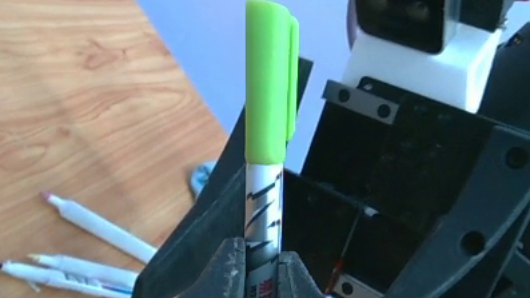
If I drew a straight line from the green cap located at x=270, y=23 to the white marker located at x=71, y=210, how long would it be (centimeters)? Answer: 26.7cm
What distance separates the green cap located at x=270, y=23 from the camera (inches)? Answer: Its depth is about 5.0in.
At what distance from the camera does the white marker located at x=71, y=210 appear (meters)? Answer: Approximately 0.353m.
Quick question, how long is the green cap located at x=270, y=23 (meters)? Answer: That's around 0.040m.
